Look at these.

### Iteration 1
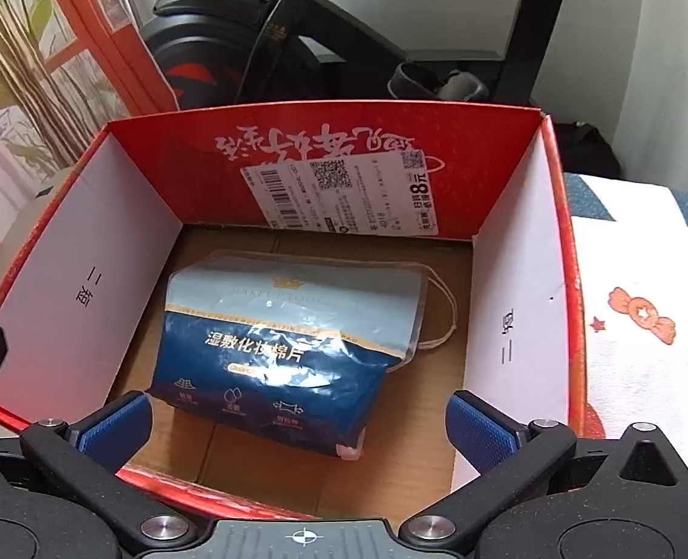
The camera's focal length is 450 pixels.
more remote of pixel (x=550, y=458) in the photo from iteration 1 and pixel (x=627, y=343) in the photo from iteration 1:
pixel (x=627, y=343) in the photo from iteration 1
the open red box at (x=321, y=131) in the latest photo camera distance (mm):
272

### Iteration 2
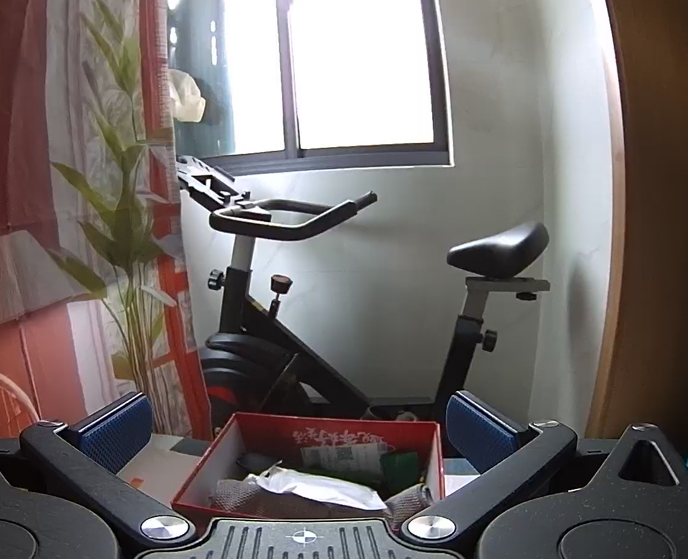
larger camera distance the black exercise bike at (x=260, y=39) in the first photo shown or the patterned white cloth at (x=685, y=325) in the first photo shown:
black exercise bike
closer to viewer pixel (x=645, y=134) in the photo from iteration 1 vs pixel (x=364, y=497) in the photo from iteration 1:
pixel (x=364, y=497) in the photo from iteration 1
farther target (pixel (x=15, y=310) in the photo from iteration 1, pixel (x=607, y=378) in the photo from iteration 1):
pixel (x=607, y=378) in the photo from iteration 1
